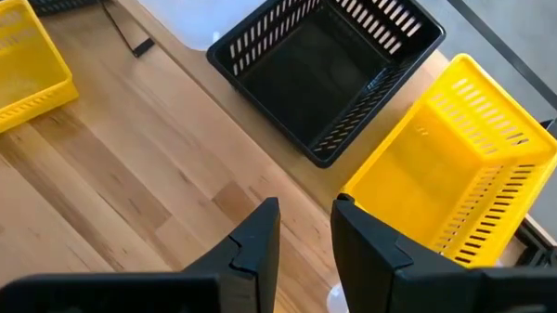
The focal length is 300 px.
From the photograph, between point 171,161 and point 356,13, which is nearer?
point 356,13

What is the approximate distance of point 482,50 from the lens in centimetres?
157.2

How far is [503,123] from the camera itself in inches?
9.83

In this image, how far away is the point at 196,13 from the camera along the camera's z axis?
258mm

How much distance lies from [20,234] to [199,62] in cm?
28.9

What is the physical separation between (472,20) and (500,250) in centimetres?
181.1

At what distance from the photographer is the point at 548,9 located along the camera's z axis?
5.635ft

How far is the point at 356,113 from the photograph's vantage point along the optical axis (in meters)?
0.24

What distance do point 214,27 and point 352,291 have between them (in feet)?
0.78

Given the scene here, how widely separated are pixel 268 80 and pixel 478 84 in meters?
0.17

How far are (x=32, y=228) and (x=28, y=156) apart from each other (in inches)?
3.30

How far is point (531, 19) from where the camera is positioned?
1.68 metres

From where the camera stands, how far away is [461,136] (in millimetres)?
276

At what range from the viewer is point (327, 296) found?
0.39 meters

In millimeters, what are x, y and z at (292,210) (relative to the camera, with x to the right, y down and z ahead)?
(19, 71, 396)

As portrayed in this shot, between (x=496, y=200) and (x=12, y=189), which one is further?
(x=12, y=189)

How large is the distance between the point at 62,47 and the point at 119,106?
10.4cm

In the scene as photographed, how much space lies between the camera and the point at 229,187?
1.267 ft

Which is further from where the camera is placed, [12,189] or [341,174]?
[12,189]

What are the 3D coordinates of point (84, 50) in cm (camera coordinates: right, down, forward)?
(-24.7, -13.5, 38.3)

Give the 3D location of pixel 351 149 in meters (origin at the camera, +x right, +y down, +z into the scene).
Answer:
(0.064, -0.006, 0.264)
